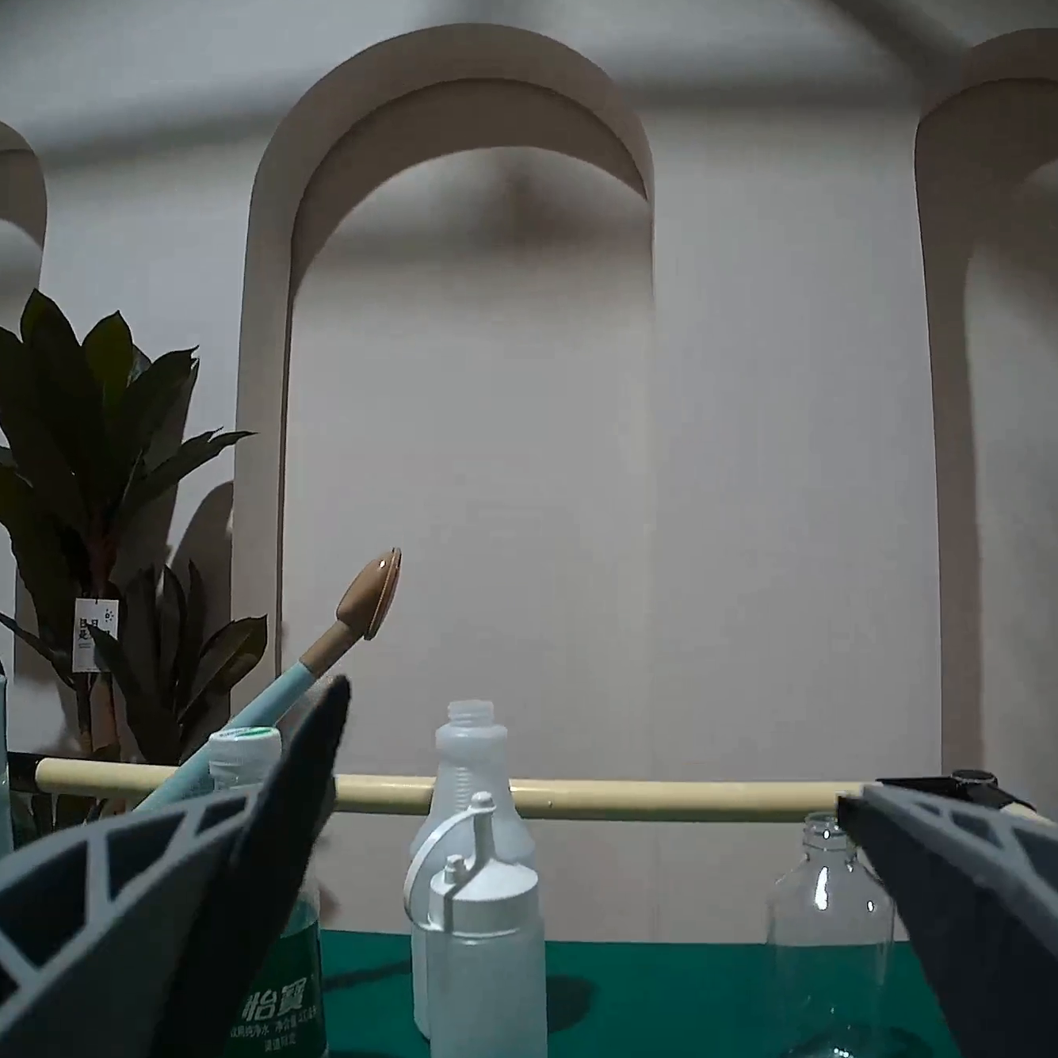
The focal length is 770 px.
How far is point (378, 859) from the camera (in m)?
1.543
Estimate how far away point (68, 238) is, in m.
1.477
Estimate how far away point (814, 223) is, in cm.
139.2
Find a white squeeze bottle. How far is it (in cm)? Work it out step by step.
Position in the image: (489, 992)
Edges: (428, 982), (545, 979)
Span in pixels = sqrt((545 - 428)^2 + (982 - 979)^2) = 117 px
True span ≈ 4.9 cm
Depth = focal length * true span / span in pixels = 770 * 4.9 / 117 = 32.2 cm
